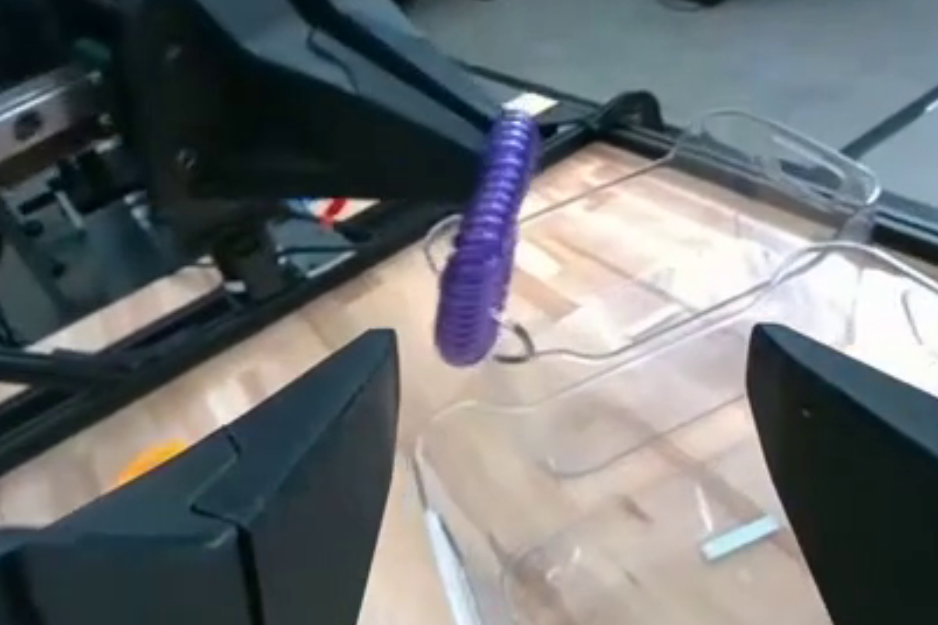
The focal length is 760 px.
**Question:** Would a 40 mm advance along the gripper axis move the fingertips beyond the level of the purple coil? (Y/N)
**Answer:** Y.

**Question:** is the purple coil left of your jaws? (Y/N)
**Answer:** Y.

